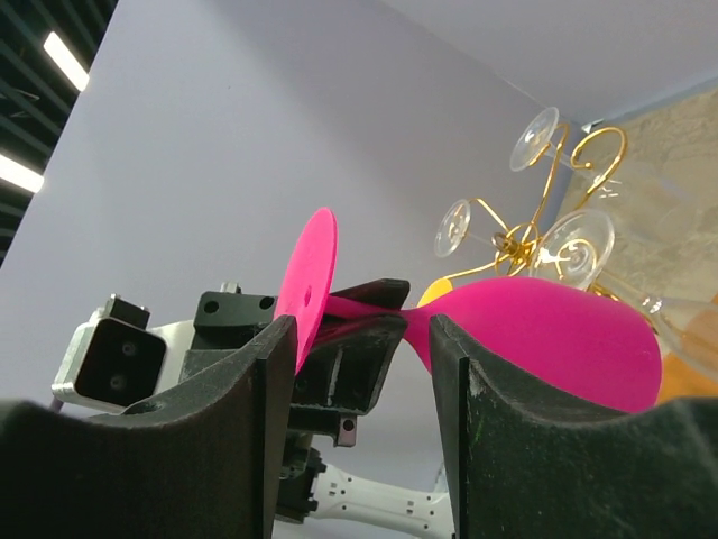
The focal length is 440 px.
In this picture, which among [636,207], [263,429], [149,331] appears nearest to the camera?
[263,429]

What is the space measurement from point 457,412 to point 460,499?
0.019 m

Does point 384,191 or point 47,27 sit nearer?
point 384,191

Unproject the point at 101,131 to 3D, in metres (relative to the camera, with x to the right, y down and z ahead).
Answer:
(-0.459, -0.249, 0.754)

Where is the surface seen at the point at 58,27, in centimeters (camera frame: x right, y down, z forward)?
(-161.2, -129.9, 228.2)

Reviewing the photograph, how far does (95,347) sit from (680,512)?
245 mm

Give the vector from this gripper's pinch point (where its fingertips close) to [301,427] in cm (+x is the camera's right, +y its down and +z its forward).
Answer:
(-3.4, 6.6, 8.9)

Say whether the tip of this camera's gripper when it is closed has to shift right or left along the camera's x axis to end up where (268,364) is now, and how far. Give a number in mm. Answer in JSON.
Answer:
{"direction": "left", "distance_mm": 22}

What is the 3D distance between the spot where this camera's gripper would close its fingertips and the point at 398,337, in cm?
4.6

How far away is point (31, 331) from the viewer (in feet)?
2.466

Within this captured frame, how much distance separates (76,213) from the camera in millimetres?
754

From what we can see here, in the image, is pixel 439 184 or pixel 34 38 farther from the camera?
pixel 34 38

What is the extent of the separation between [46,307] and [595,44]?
1046mm

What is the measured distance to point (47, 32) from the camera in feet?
7.356

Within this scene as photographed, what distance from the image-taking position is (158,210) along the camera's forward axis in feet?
2.572

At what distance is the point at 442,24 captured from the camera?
0.846 meters

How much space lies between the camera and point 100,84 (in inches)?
29.52

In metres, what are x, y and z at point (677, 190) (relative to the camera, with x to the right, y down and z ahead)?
(0.473, -0.130, 0.662)

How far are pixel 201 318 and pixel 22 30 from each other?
2758 millimetres

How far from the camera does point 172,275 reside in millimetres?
796

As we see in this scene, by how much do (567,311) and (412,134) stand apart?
29.26 inches

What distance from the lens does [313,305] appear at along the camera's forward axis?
0.160 m

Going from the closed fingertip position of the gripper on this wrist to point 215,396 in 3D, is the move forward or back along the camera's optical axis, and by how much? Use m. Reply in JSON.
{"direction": "back", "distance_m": 0.070}

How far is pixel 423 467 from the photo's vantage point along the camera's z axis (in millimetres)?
920

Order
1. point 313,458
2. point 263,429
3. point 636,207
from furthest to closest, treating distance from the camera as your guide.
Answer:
point 636,207 → point 313,458 → point 263,429

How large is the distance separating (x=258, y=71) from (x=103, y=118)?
0.282 m

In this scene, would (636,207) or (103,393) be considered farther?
(636,207)
